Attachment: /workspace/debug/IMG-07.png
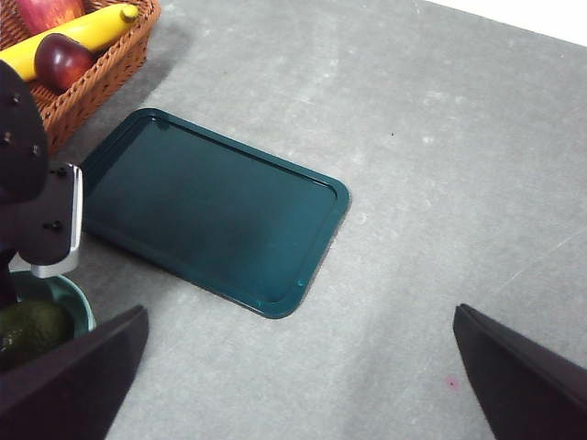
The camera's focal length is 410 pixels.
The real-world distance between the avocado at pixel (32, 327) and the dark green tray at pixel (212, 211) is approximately 182 mm.
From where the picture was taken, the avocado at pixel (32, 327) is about 277 mm away.
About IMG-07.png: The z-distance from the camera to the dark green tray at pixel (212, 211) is 413 mm.
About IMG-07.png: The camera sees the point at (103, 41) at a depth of 464 mm.
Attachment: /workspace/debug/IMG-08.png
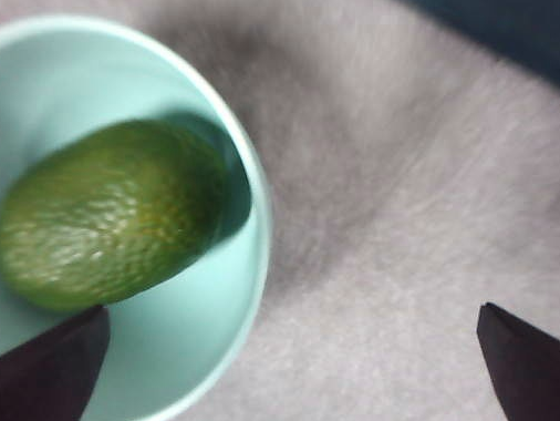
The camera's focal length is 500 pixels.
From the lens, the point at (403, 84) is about 173 mm away.
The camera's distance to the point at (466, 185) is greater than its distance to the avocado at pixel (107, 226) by 33 mm.
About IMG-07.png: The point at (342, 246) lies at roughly 404 mm from the camera.
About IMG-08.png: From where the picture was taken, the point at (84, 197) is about 141 mm away.
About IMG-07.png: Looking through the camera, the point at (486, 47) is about 581 mm away.
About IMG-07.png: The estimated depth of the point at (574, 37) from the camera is 594 mm.
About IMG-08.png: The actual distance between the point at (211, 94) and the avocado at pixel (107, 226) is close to 46 mm.
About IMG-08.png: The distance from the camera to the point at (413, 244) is 178 mm.
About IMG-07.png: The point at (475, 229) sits 420 mm from the camera.
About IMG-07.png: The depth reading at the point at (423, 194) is 441 mm.
